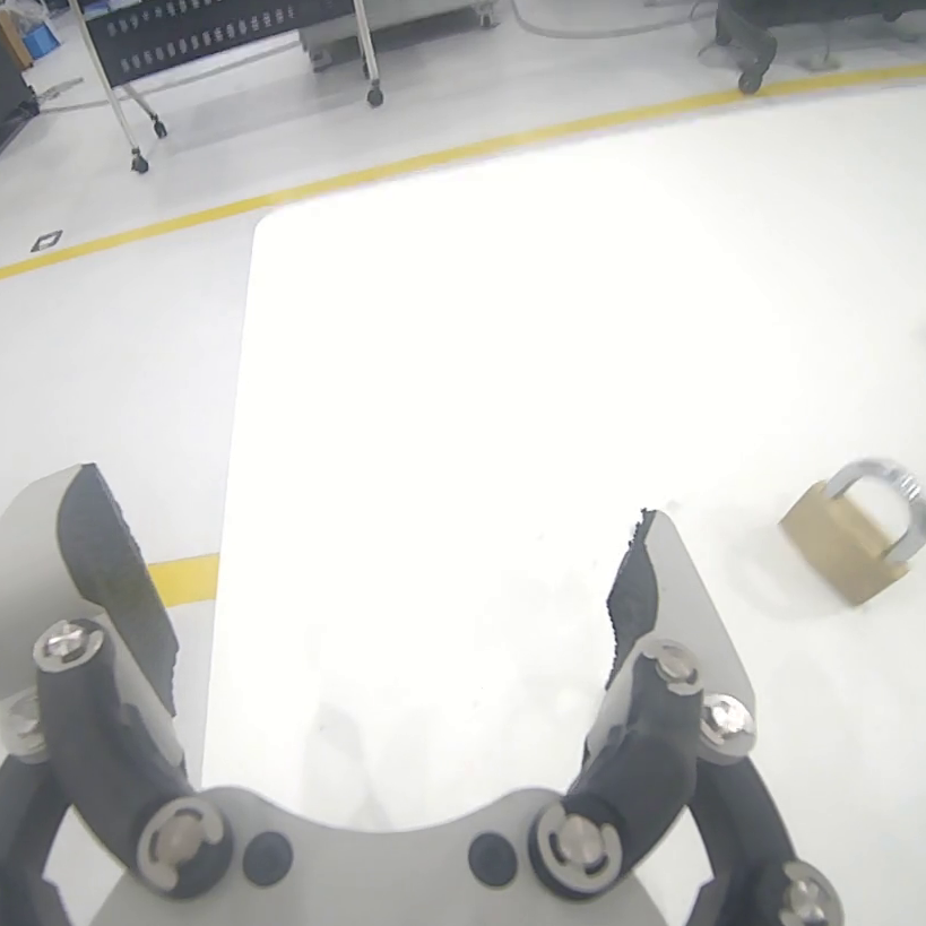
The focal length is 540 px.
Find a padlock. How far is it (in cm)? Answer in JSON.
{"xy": [857, 543], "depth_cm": 19.5}
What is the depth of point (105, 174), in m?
2.303
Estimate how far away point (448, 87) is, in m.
2.118
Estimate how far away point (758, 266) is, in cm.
31.9
